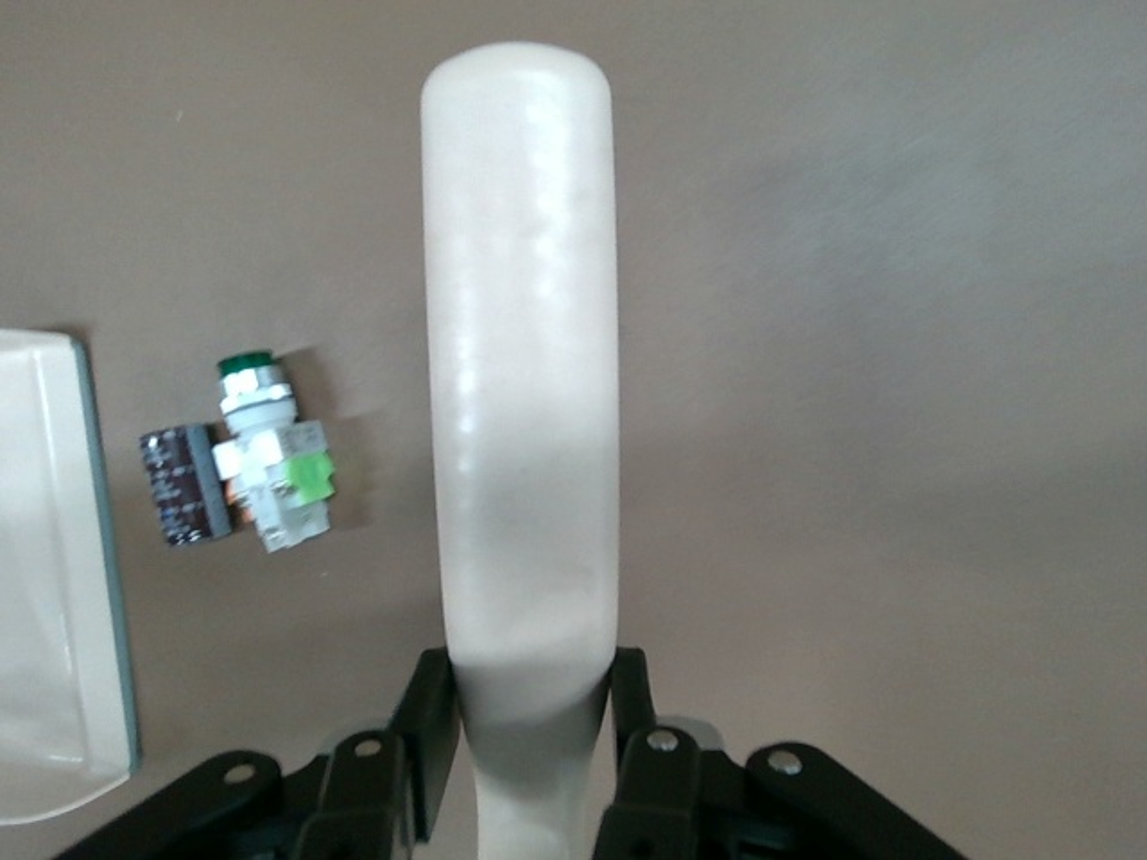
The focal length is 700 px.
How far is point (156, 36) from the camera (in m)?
0.299
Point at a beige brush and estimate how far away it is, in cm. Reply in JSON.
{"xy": [520, 359], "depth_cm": 12.7}
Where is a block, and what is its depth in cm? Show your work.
Pixel: (181, 484)
Opposite edges: (172, 429), (198, 542)
Size in the image = √((198 − 172)² + (542 − 429)²) = 116 px
Real size ≈ 5.1 cm
Distance from the camera = focal length × real size / size in the image = 700 × 5.1 / 116 = 30.8 cm
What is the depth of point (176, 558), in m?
0.330
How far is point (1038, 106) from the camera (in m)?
0.244
